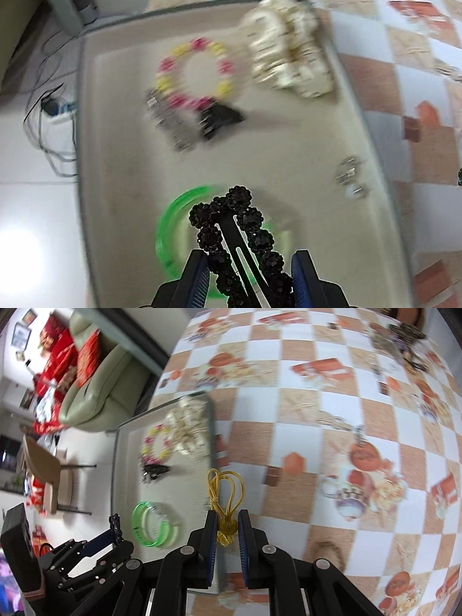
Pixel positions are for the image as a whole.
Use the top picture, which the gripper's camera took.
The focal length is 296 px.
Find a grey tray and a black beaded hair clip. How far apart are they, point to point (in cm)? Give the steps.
Grey tray: at (367, 146), depth ≈ 21.1 cm
Black beaded hair clip: at (245, 238), depth ≈ 12.2 cm
Gap across the image ≈ 10.4 cm
Depth gap = 21.1 - 12.2 = 8.9 cm
Total distance = √(gap across the image² + depth gap²) = √(10.4² + 8.9²) = 13.7 cm
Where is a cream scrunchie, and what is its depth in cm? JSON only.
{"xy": [285, 47], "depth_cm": 21.1}
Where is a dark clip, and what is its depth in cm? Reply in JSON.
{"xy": [218, 118], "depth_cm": 21.4}
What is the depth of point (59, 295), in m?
0.684
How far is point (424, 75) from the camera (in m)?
0.271
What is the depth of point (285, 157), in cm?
22.7
